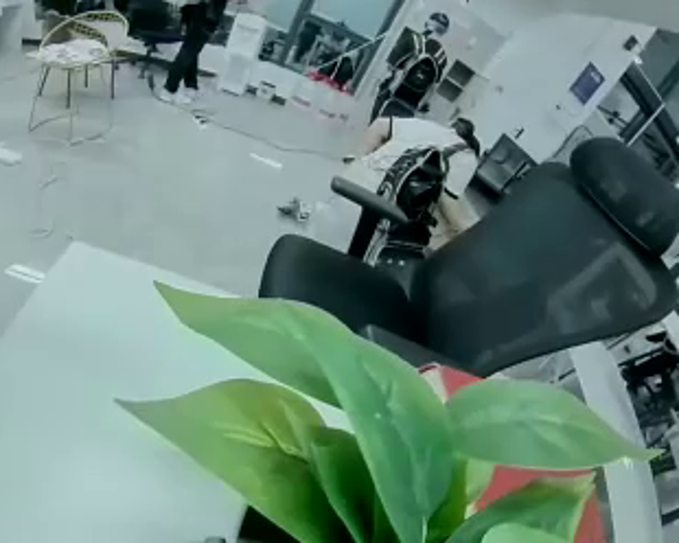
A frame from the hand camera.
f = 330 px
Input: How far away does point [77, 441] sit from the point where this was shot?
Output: 5.4 inches
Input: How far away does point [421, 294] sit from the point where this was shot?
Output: 40.7 inches
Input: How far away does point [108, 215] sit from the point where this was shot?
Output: 55.6 inches
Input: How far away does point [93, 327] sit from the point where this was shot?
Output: 7.7 inches
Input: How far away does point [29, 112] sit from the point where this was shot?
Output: 72.1 inches
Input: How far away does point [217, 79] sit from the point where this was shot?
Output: 143.5 inches
